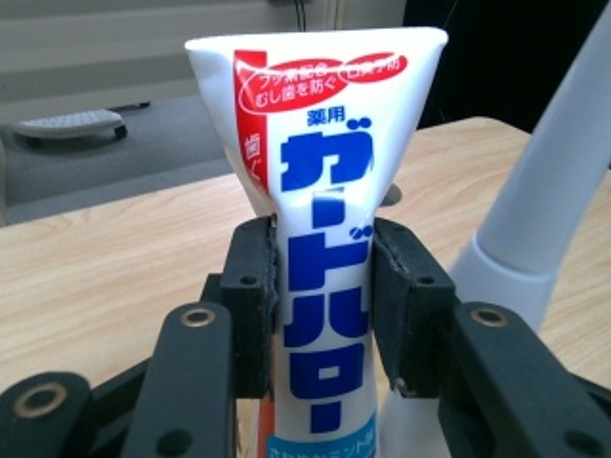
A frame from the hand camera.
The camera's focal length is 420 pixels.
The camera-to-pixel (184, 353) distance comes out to 6.1 centimeters.
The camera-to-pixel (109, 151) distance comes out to 152.0 centimeters.
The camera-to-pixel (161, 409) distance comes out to 5.1 centimeters.
